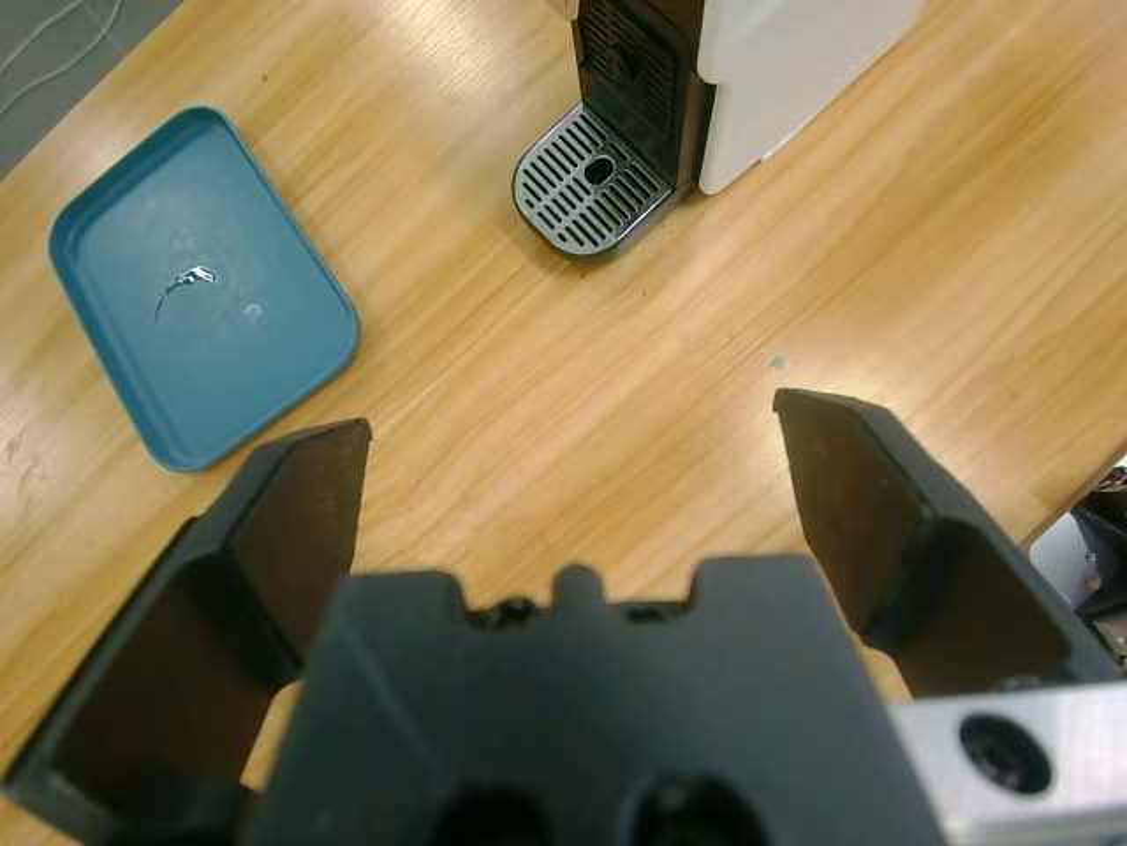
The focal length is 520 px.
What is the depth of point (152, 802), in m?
0.06
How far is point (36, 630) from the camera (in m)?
0.36
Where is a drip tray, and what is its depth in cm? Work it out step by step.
Position in the image: (585, 192)
Edge pixels: (537, 143), (630, 235)
Size in pixels = √((630 - 537)² + (235 - 143)²) = 131 px
Actual size ≈ 8.4 cm
Distance = focal length · actual size / size in pixels = 520 · 8.4 / 131 = 33.3 cm
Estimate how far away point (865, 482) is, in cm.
8.7
